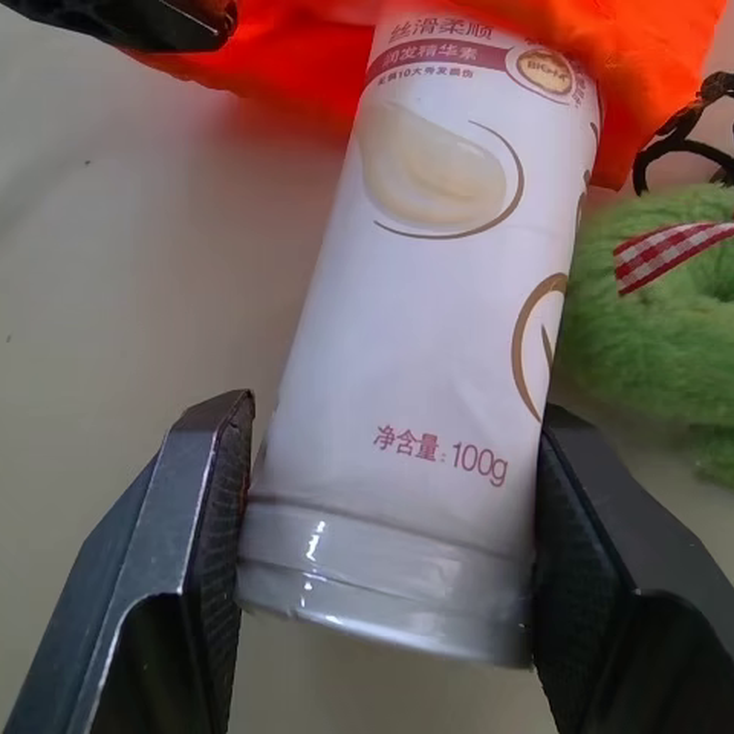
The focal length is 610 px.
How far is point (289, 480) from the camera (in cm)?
7.7
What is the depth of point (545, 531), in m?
0.074
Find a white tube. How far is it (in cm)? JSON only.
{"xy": [389, 523], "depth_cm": 7.1}
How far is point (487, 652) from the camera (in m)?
0.069
